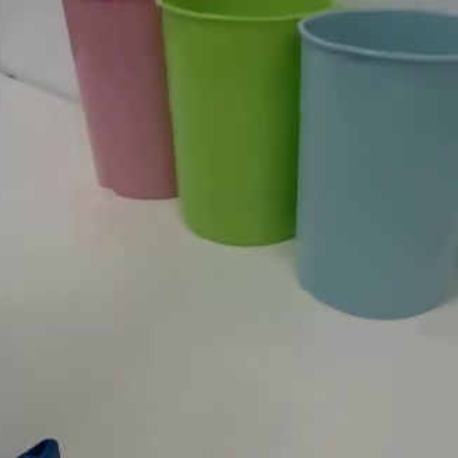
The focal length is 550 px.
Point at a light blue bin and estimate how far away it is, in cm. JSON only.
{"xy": [394, 140], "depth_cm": 38.2}
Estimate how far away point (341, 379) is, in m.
0.42
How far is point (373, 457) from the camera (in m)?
0.37
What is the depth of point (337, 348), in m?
0.45
